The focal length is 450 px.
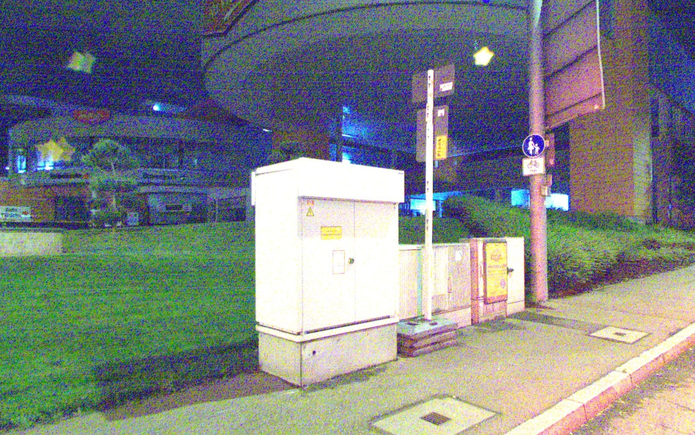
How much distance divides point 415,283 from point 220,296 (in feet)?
8.89

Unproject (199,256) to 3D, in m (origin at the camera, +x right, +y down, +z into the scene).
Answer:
(-2.81, 0.71, 8.61)

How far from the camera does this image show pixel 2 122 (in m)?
53.7

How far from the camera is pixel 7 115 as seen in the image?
177ft

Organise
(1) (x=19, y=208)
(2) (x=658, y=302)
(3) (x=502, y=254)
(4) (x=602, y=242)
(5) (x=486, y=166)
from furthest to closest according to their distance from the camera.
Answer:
1. (1) (x=19, y=208)
2. (5) (x=486, y=166)
3. (4) (x=602, y=242)
4. (2) (x=658, y=302)
5. (3) (x=502, y=254)

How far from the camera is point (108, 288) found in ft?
19.0

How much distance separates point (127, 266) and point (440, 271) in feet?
15.2

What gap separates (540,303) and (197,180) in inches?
1849

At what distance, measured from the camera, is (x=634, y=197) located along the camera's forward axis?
78.0 feet

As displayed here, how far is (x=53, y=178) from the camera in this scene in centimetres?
4837

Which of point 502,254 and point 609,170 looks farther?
point 609,170

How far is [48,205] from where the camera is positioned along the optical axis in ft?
185

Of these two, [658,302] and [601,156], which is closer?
[658,302]

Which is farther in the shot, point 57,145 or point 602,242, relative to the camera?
point 57,145

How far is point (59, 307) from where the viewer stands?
5040 millimetres

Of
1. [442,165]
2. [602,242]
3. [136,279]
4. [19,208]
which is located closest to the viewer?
[136,279]

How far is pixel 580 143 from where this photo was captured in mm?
25830

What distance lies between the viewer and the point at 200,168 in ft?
167

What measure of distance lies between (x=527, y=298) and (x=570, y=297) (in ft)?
3.72

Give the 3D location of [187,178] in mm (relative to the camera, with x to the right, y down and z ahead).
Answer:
(-17348, -4006, 49608)

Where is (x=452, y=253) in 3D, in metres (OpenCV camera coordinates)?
(1.40, 0.47, 6.04)

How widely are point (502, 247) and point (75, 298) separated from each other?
578 cm

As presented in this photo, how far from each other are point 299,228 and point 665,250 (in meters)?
17.9
